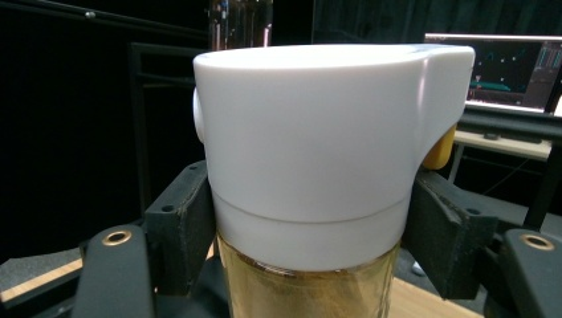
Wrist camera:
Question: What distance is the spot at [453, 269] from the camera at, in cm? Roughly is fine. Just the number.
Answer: 7

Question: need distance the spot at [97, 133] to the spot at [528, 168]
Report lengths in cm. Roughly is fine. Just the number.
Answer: 195

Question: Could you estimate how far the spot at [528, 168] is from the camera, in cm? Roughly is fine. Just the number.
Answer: 144

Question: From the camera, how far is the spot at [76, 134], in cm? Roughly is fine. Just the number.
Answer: 96

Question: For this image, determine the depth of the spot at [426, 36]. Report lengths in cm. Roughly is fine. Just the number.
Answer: 166

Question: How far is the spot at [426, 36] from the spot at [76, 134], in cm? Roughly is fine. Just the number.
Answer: 180

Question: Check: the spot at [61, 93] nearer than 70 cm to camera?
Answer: No.

